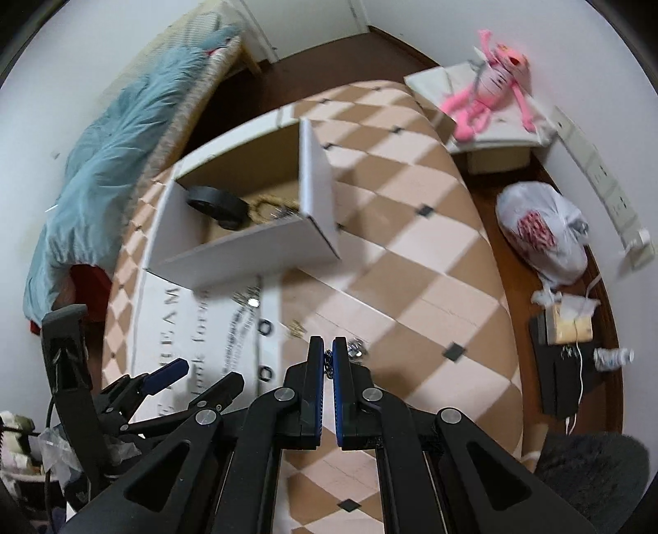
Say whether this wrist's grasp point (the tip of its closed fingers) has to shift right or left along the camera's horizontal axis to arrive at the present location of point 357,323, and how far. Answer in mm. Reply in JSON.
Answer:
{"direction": "right", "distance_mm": 23}

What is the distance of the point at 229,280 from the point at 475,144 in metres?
0.63

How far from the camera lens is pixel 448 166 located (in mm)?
212

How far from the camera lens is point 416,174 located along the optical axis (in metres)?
0.22

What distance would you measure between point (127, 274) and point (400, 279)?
17.04 inches

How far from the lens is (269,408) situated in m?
0.07

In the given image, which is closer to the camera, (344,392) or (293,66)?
(344,392)

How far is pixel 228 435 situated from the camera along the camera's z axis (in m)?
0.06

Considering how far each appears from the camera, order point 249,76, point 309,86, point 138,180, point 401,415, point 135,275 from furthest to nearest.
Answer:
point 249,76 → point 309,86 → point 138,180 → point 135,275 → point 401,415

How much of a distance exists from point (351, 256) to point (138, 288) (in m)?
0.33

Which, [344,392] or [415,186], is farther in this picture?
[415,186]

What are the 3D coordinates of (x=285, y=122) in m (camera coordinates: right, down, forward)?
(-0.062, -0.238, 0.327)

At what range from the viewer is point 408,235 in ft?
0.67

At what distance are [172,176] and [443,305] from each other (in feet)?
1.63

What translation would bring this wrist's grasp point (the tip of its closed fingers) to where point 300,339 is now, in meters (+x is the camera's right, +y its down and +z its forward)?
(-0.023, 0.012, 0.074)

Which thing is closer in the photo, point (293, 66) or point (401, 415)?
point (401, 415)

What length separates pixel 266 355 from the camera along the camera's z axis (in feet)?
0.68

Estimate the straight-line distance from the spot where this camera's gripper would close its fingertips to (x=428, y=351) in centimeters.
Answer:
8.2

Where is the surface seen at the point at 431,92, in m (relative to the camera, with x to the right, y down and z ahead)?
(0.331, -0.593, 0.590)

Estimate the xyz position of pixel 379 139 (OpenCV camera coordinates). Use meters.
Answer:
(0.059, -0.158, 0.251)

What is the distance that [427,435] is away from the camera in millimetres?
63

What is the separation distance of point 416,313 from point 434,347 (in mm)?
29

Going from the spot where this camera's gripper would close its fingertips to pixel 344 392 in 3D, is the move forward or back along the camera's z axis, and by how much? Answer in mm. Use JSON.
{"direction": "back", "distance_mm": 49}

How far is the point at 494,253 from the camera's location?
0.57 meters

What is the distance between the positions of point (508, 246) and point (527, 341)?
26.1cm

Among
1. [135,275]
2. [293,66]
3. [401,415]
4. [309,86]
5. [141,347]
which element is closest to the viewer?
[401,415]

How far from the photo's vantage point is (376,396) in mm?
78
